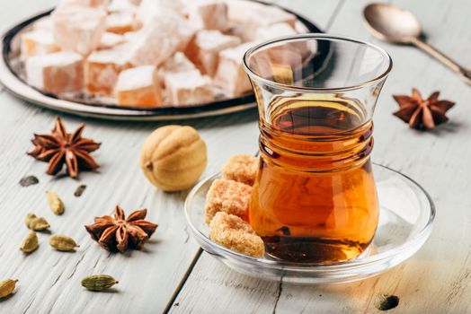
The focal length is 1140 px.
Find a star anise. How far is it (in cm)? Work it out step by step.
Position in the image: (121, 231)
Edge pixels: (88, 232), (156, 227)
Size in pixels = √((156 − 88)² + (232 − 227)²) = 68 px
Actual size ≈ 2.9 cm
Distance = focal length × actual size ÷ size in pixels = 1140 × 2.9 ÷ 68 = 48.6 cm
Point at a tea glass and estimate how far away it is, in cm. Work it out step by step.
Position in the image: (315, 145)
Edge pixels: (313, 262), (316, 34)
Size in pixels = √((316 − 313)² + (262 − 34)²) = 228 px
Actual size ≈ 8.8 cm
Distance = focal length × actual size ÷ size in pixels = 1140 × 8.8 ÷ 228 = 44.0 cm
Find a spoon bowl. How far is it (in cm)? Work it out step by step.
Position in the image: (392, 22)
Edge pixels: (364, 12), (420, 34)
Size in pixels = √((420 − 364)² + (34 − 12)²) = 60 px
Actual size ≈ 3.7 cm
Distance = focal length × actual size ÷ size in pixels = 1140 × 3.7 ÷ 60 = 70.3 cm
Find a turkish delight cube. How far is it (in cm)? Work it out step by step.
Position in the image: (160, 39)
Edge pixels: (130, 60), (187, 21)
Size in pixels = √((187 − 130)² + (60 − 21)²) = 69 px
Actual size ≈ 3.8 cm
Distance = focal length × actual size ÷ size in pixels = 1140 × 3.8 ÷ 69 = 62.8 cm
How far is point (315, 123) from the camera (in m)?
0.431
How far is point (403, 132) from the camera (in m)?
0.575
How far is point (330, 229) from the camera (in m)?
0.437
